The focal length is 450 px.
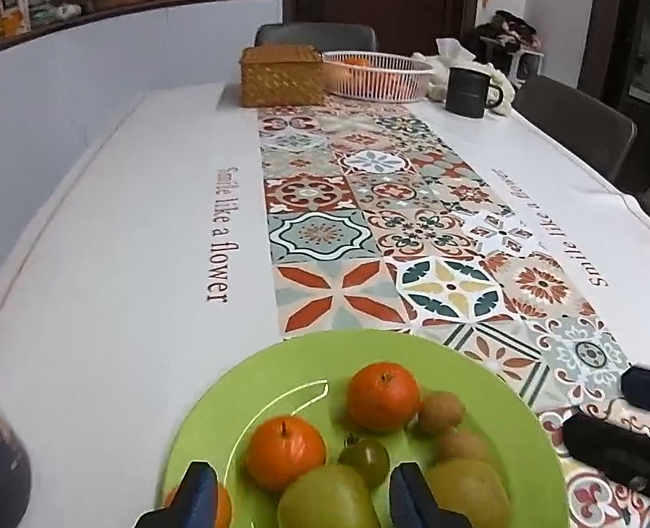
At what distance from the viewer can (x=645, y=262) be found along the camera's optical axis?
1.500ft

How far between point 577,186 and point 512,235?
26.8 centimetres

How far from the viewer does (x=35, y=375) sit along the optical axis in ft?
0.903

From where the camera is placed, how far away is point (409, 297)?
359mm

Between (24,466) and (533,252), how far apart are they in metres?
0.480

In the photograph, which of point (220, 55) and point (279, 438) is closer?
point (279, 438)

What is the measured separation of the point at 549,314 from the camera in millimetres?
353

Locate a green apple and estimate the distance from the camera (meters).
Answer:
[329,518], 0.160 meters

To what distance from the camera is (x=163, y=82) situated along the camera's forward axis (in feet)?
5.593

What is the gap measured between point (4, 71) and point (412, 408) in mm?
1457

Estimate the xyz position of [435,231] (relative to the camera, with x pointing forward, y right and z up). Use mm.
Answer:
(450, 113, 36)

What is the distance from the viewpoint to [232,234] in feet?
1.404

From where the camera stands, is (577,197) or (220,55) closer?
(577,197)

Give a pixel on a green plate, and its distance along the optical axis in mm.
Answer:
(229, 404), 242 mm

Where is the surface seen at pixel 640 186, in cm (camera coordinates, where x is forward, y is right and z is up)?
(190.8, 164.5, 50.4)

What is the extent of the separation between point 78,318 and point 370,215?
30.1 cm

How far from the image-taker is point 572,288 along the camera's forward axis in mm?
389

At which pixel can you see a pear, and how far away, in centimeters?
[470, 495], 16.9 centimeters

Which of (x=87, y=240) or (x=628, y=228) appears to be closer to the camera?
(x=87, y=240)

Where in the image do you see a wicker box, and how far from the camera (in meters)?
(282, 75), 0.791 meters

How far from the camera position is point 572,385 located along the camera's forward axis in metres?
0.288

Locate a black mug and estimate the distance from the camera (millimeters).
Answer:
[468,91], 829 millimeters
